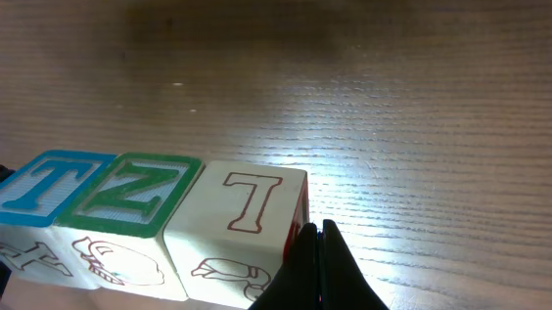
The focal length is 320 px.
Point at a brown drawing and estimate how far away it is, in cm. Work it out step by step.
Position in the image: (124, 267)
Opposite edges: (79, 252), (163, 280)
Size in the image = sqrt((163 - 79)^2 + (280 - 252)^2) = 89 px
Actual size: about 2.4 cm
Distance = focal length * actual size / size in the image = 320 * 2.4 / 89 = 8.6 cm
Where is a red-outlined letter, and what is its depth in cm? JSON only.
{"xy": [247, 223], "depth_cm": 7.7}
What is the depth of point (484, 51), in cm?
15.5
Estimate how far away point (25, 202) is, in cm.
8.7
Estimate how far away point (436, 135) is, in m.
0.168
